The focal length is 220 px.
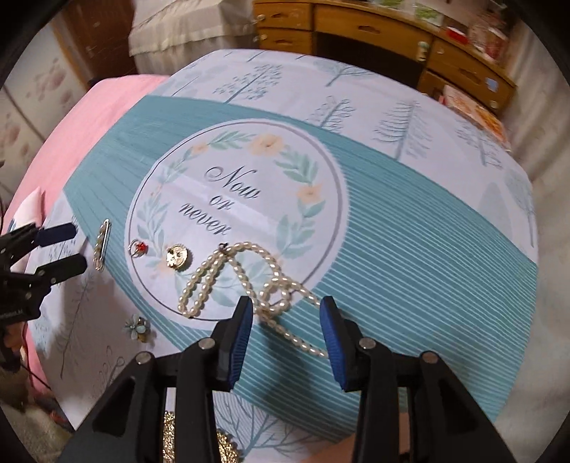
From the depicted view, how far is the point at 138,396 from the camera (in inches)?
1.78

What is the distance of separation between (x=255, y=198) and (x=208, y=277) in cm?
7.0

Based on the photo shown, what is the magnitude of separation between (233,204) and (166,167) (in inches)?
3.88

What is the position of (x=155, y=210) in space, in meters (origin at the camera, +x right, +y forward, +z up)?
(-0.121, 0.174, 0.033)

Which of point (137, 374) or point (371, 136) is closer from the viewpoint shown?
point (137, 374)

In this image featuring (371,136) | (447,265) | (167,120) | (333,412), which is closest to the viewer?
(333,412)

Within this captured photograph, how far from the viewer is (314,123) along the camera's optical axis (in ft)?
0.64

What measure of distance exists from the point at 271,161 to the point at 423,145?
16.3cm

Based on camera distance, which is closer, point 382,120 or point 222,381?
point 222,381

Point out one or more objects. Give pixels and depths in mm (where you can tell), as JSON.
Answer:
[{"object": "pearl necklace", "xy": [240, 273]}, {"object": "red-stone ring", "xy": [138, 247]}, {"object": "gold button", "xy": [176, 256], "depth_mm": 154}, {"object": "flower brooch", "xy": [136, 327], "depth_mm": 137}]

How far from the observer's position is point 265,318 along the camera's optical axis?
135 mm

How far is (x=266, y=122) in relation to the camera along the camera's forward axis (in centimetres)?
20.1

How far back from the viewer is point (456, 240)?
14.4cm

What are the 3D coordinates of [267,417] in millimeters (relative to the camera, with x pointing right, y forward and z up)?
(-12, 112, -115)

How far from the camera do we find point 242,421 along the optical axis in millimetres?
111

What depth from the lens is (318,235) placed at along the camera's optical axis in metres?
0.15

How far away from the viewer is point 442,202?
157mm

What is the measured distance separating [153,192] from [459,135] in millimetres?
366
